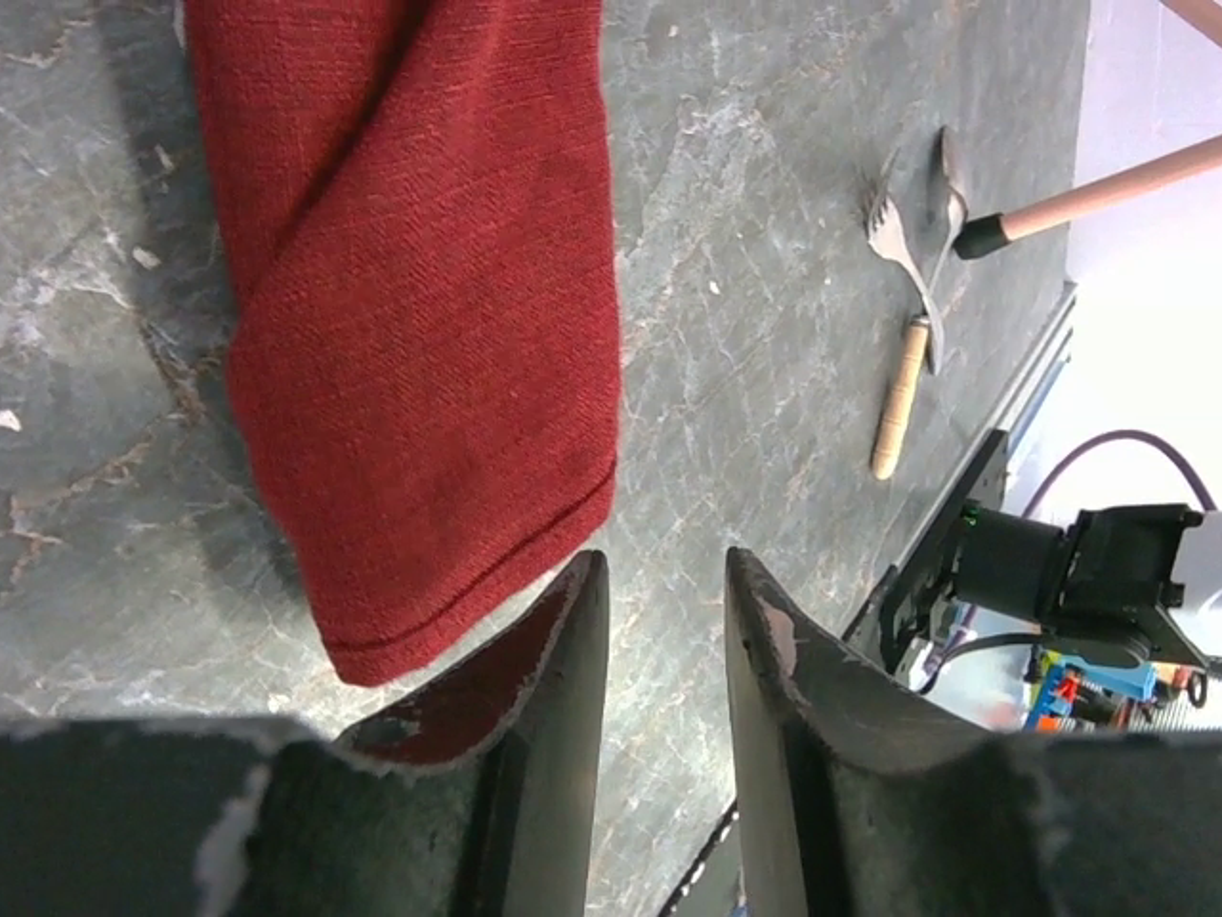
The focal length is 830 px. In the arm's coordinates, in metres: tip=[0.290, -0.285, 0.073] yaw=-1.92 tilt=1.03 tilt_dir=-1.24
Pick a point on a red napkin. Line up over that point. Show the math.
Red napkin: pixel (405, 113)
Spot straight below the gripper: (505, 513)
Offset right in the image ≈ -0.017 m
Offset up in the image ≈ 0.077 m
Image right, in the arm's axes = (cos(yaw), sin(yaw)) = (cos(-1.92), sin(-1.92)) = (-0.342, -0.940)
Image up, in the arm's axes = (-sin(yaw), cos(yaw)) = (0.940, -0.342)
Move = offset right × image right + offset up × image up = -0.017 × (-0.342, -0.940) + 0.077 × (0.940, -0.342) = (0.078, -0.010) m
New position = tip + move = (0.290, -0.285) + (0.078, -0.010) = (0.368, -0.295) m
Length of the move = √(0.078² + (-0.010)²) = 0.079 m
Lined up before moving (within 0.02 m)? 0.079 ≥ 0.02, so no
